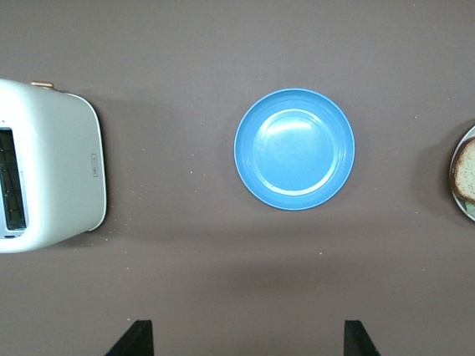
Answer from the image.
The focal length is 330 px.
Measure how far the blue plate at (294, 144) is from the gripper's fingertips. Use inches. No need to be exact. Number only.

17

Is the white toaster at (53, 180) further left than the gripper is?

Yes

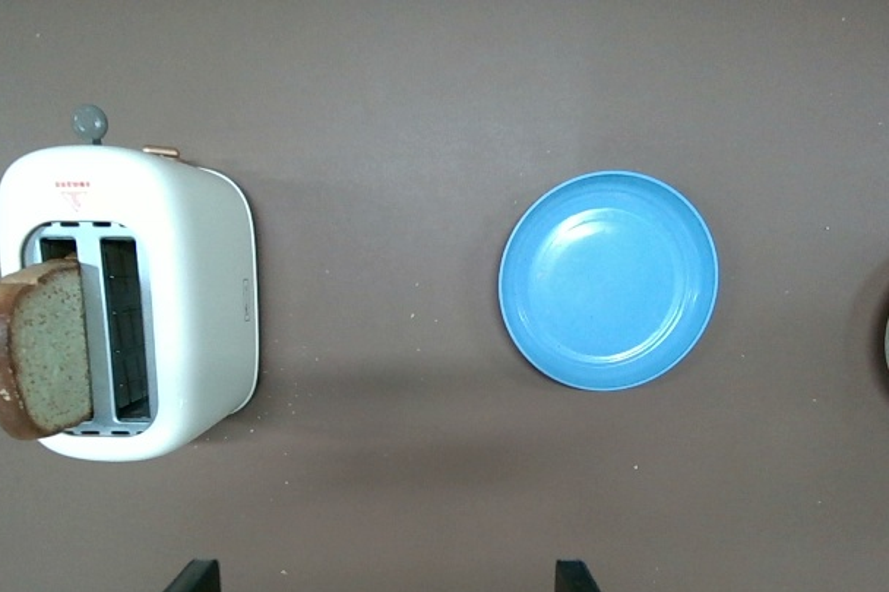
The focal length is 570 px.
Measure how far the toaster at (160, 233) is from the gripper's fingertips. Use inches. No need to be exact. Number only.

12

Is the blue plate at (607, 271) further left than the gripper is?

No

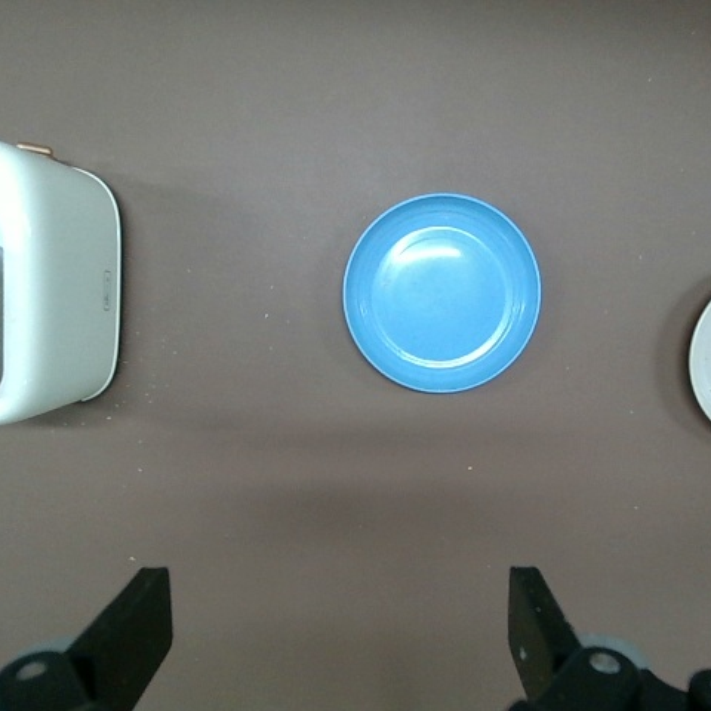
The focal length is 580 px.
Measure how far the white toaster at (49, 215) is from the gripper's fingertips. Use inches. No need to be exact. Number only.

16

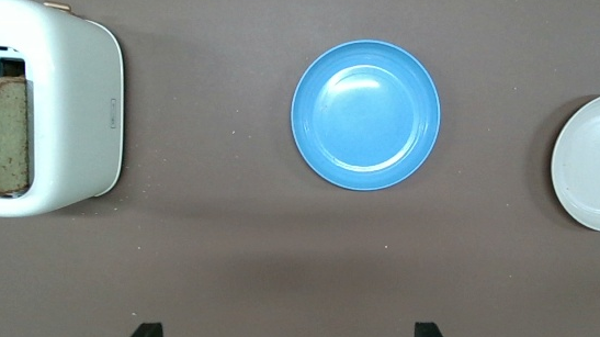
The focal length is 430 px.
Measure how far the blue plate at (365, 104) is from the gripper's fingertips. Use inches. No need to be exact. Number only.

18

